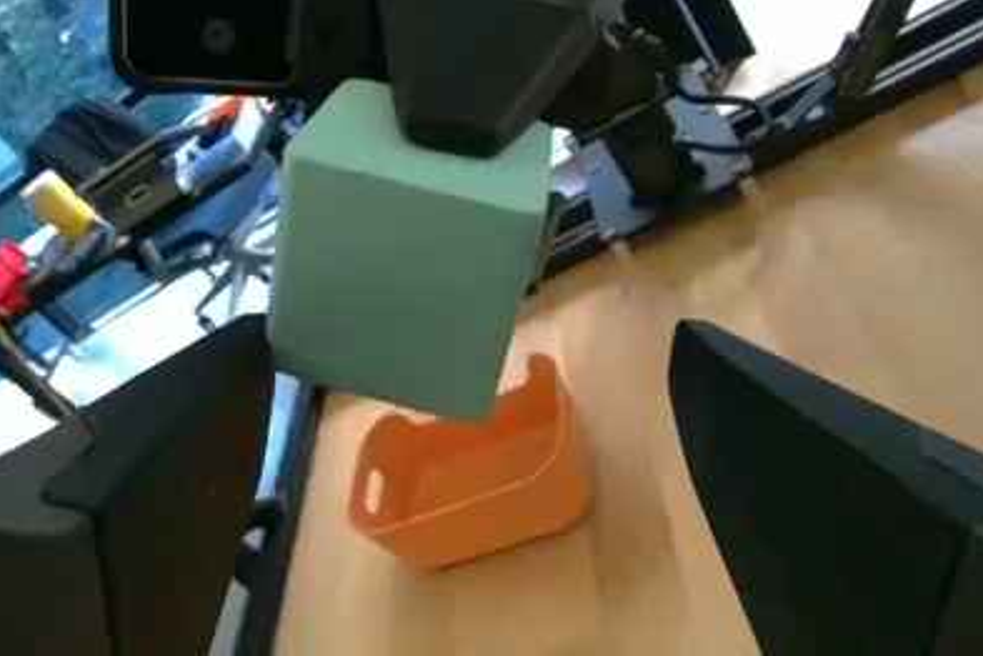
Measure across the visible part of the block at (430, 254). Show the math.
Actual size ~ 3.0 cm
Edges: (280, 217), (530, 279)
Size in the image = sqrt((530 - 280)**2 + (279 - 217)**2) = 258 px
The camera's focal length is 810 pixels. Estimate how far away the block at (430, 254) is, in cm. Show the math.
Depth = focal length * actual size / size in the image = 810 * 3.0 / 258 = 9.4 cm
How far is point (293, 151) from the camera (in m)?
0.094
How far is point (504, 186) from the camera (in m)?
0.095
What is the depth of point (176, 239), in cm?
314.2
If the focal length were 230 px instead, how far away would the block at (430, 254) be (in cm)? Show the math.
Depth = focal length * actual size / size in the image = 230 * 3.0 / 258 = 2.7 cm
